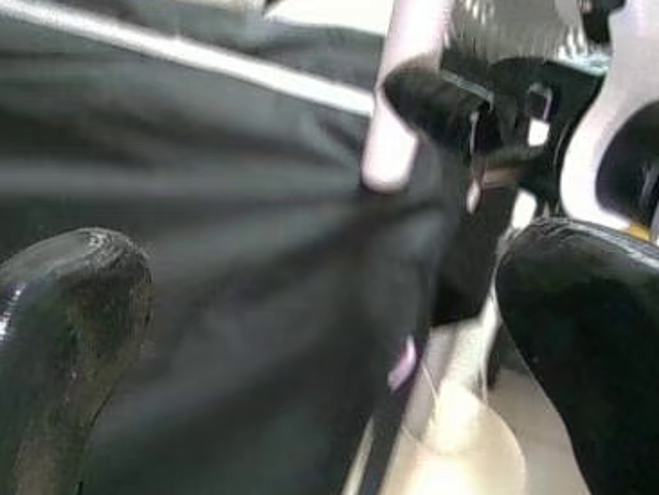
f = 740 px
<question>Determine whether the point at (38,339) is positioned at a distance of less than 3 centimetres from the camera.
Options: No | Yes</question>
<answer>No</answer>
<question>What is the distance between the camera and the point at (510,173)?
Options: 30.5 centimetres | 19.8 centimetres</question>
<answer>30.5 centimetres</answer>
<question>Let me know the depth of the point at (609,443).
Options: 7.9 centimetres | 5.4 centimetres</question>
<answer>7.9 centimetres</answer>
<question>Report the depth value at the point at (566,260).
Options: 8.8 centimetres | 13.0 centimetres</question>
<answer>8.8 centimetres</answer>
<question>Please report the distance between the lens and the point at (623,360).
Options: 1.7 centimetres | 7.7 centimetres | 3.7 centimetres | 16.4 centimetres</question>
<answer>7.7 centimetres</answer>
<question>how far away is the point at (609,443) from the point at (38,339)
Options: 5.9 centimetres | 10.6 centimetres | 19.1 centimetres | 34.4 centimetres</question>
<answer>5.9 centimetres</answer>
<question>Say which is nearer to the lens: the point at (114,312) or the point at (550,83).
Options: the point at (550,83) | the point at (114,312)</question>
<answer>the point at (114,312)</answer>
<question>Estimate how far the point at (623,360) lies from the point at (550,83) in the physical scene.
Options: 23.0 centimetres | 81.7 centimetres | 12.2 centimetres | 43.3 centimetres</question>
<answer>23.0 centimetres</answer>
